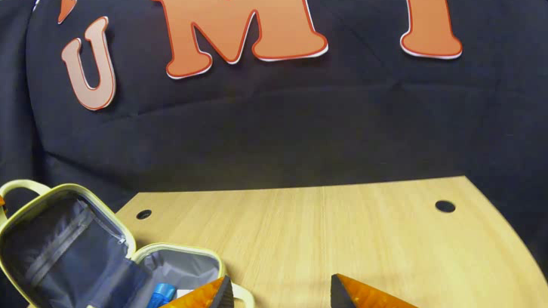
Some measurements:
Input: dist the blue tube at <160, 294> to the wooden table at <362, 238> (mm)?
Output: 400 mm.
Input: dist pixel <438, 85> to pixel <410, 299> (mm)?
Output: 474 mm.
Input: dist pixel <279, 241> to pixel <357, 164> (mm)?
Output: 279 mm.
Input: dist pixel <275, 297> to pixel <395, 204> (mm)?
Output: 361 mm.
